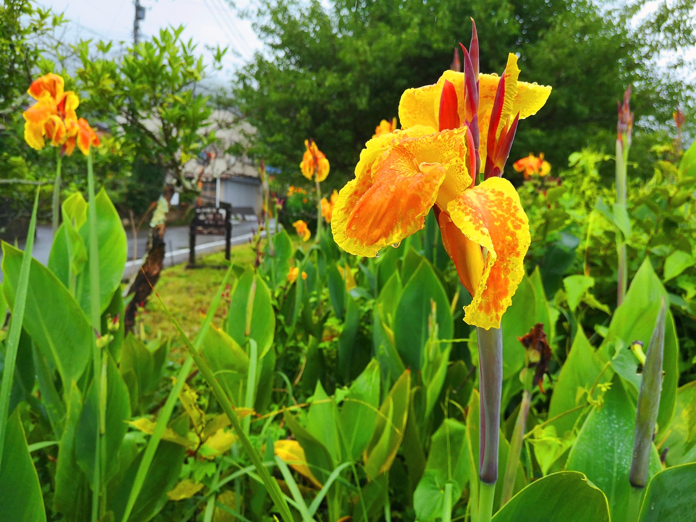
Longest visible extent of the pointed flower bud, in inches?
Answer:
About 4.3 in.
